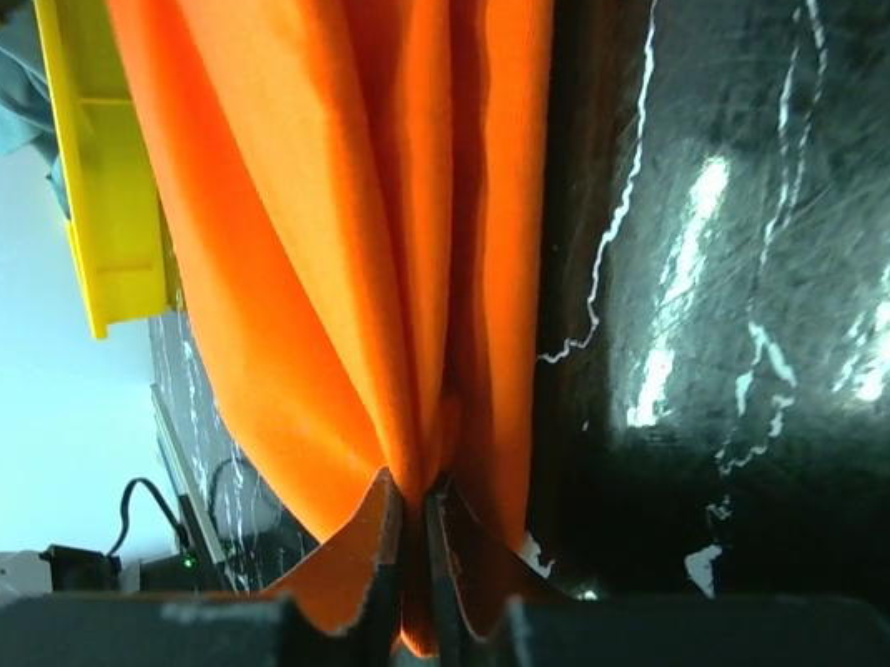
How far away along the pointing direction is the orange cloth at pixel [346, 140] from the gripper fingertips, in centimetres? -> About 3.0 centimetres
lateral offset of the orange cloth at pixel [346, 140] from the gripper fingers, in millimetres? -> 12 millimetres left
